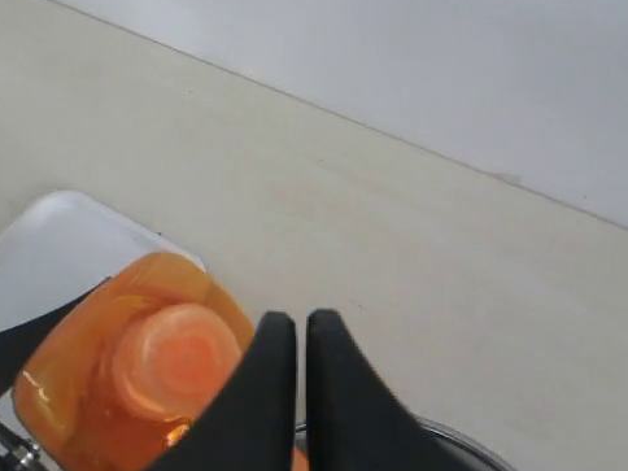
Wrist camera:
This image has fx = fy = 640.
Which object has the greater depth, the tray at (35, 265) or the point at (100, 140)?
The point at (100, 140), it's more distant.
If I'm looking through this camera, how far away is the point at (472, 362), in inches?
Around 17.0 inches.
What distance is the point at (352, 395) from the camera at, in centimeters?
8.8 centimeters, roughly.
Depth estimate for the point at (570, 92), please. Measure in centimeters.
The depth is 40.7 centimeters.
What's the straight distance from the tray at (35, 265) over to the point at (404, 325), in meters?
Somewhere around 0.305 meters.
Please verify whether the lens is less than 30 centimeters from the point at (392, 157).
no
